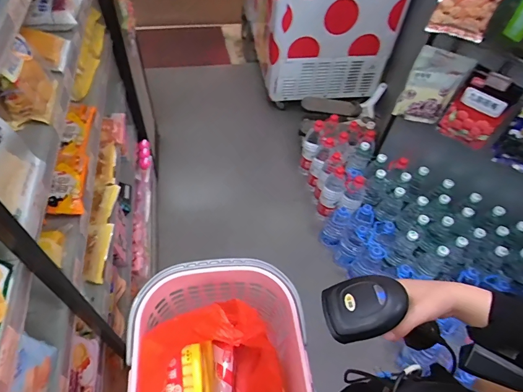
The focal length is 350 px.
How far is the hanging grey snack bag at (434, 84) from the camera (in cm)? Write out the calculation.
Opposite edges: (449, 51), (416, 122)
True size: about 25.7 cm
Size in the image = sqrt((449 - 416)^2 + (122 - 51)^2) = 78 px
Distance from the camera = focal length * true size / size in the image = 350 * 25.7 / 78 = 115.3 cm
